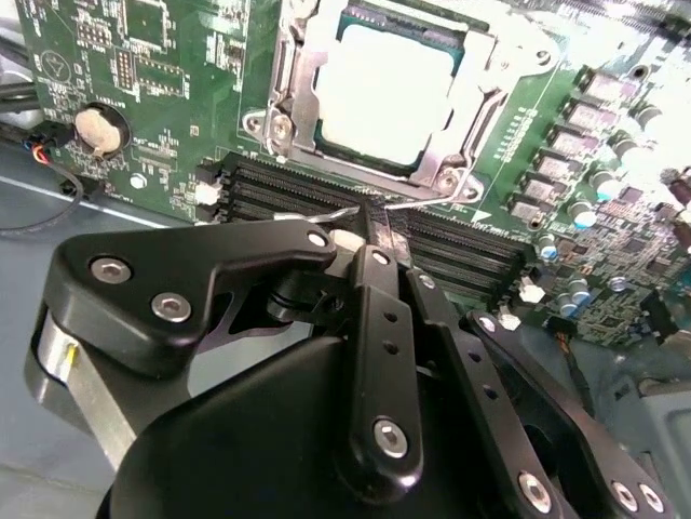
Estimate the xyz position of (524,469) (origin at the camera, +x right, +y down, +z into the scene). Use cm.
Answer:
(2.9, 3.4, 6.8)

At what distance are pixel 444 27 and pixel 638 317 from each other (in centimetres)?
16.7

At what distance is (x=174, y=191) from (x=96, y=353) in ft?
0.490

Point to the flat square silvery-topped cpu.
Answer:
(381, 93)

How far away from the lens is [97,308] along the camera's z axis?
0.214 ft

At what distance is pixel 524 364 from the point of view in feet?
0.347

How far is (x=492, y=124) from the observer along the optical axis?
0.155 m

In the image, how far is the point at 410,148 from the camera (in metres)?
0.163

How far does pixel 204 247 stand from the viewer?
88 millimetres

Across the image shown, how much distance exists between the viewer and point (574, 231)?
0.183 m

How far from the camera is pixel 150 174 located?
7.89 inches

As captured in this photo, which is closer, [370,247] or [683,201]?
[370,247]

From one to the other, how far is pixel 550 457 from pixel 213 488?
0.072m

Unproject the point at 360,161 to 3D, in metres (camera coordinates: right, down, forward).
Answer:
(0.007, -0.038, 0.172)

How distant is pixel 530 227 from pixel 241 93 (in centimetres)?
13.3

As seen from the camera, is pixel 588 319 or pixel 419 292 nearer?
pixel 419 292

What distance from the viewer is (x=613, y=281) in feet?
0.636

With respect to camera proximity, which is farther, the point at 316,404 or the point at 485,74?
the point at 485,74
